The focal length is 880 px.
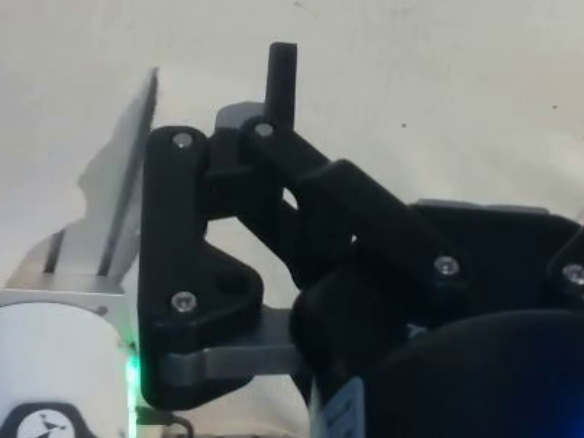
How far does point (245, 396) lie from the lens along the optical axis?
34.18 inches

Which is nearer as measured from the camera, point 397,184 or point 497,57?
point 497,57

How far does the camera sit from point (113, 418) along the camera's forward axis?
677mm

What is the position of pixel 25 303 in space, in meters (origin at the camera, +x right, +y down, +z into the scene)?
(-0.204, 0.065, 0.691)

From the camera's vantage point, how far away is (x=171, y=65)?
0.591 meters

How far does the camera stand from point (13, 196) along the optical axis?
63.6 cm

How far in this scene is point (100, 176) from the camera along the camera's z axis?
643mm

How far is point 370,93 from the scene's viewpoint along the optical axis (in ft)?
2.099

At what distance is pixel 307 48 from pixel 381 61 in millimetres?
57

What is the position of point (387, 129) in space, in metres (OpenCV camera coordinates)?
(0.073, -0.068, 0.667)

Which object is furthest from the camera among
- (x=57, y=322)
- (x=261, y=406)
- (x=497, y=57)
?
(x=261, y=406)

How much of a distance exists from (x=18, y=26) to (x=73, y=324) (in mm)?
248

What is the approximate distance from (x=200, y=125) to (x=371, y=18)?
0.142 meters

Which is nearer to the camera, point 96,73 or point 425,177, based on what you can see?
point 96,73

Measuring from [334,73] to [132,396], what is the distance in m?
0.318

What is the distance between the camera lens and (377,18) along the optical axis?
597 mm

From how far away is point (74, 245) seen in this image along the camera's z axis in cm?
68.4

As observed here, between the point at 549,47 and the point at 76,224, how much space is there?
0.377 metres

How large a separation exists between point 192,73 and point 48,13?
0.325 ft

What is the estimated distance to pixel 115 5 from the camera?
552 mm

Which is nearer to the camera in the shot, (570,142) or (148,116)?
(148,116)

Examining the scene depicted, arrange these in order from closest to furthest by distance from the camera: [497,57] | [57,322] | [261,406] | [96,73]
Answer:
[96,73], [497,57], [57,322], [261,406]

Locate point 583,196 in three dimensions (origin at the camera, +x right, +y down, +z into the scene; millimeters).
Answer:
(252, -19, 756)
